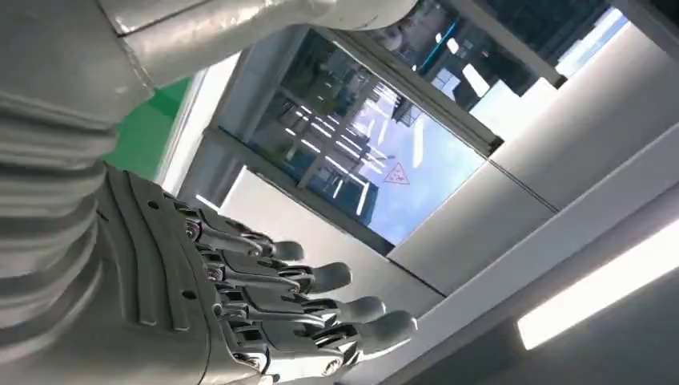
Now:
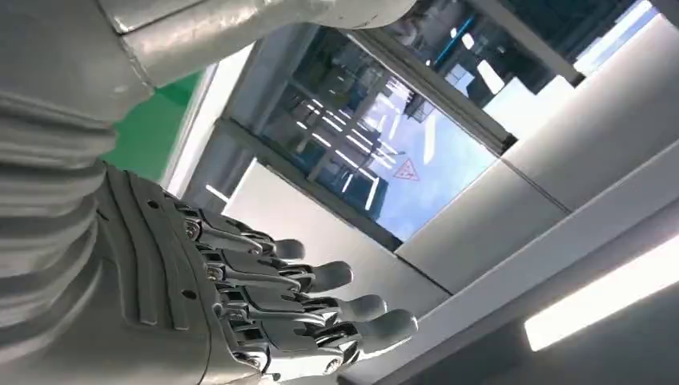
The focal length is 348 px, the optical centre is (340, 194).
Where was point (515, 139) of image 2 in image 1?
[501, 141]
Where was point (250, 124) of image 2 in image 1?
[238, 132]
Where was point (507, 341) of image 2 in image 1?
[501, 341]
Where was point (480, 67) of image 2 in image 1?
[466, 71]
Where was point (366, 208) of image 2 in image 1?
[357, 213]
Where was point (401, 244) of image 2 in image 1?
[393, 248]
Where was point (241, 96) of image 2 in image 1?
[229, 104]
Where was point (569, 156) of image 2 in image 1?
[555, 156]
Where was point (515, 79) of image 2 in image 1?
[500, 81]
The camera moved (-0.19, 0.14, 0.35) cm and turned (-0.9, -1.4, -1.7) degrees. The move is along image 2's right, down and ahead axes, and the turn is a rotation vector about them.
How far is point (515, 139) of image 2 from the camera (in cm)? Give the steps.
Same point in image 1: (501, 141)
Lens distortion: small
Corrected for the turn = (501, 141) rotated by (0.9, 1.4, 1.7) degrees = (513, 140)
Parallax in x = 513 - 515 = -2 px, too small to triangulate
Depth by eye ~ 253.2 cm
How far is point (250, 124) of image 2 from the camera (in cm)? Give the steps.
Same point in image 1: (238, 132)
Lens distortion: small
Corrected for the turn = (238, 132) rotated by (0.9, 1.4, 1.7) degrees = (249, 124)
Parallax in x = 249 - 250 = -1 px, too small to triangulate
Depth by eye ~ 302.9 cm
